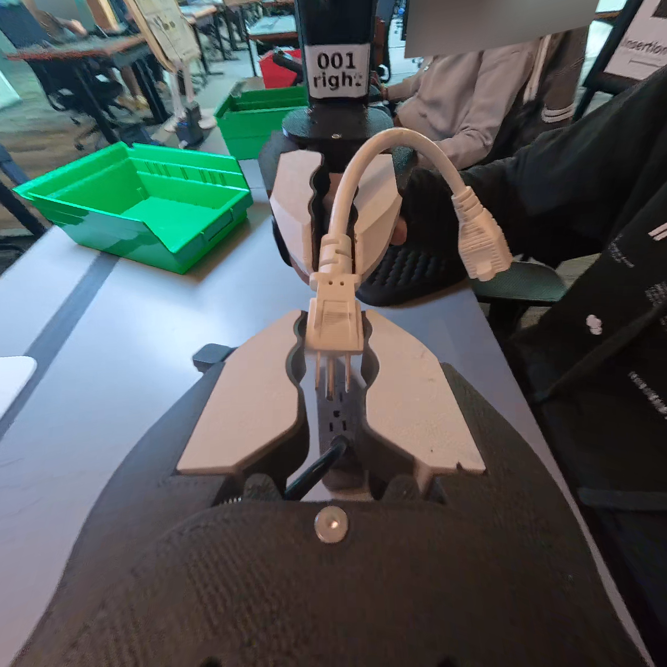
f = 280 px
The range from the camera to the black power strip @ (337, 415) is 27.8 cm.
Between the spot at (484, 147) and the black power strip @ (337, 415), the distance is 93.5 cm.
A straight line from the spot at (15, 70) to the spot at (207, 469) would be 768.2 cm long.
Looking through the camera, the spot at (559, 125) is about 77.2 cm away.
